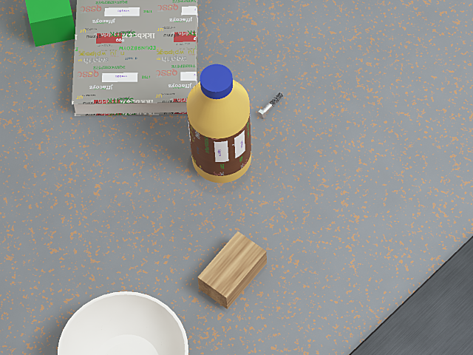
3D dist the block at (x=50, y=21) to the bottle at (x=219, y=126): 25 cm
lens-to-spot at pixel (x=426, y=237) distance: 157 cm
measured distance the spot at pixel (x=120, y=177) to the bolt at (x=269, y=106): 17 cm
the spot at pixel (x=188, y=336) depth estimate: 153 cm
